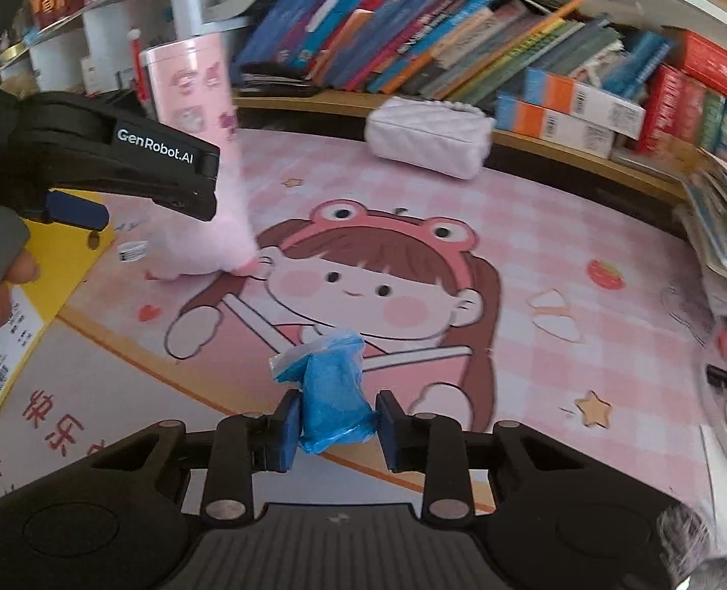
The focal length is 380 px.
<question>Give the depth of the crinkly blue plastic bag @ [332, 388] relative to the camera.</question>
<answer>12.9 cm</answer>
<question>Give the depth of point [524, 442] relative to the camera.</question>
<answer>8.1 cm</answer>
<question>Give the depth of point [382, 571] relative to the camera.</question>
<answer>4.2 cm</answer>
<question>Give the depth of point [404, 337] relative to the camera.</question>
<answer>22.7 cm</answer>
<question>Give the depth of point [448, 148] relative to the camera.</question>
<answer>34.7 cm</answer>
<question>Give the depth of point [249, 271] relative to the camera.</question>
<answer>26.5 cm</answer>
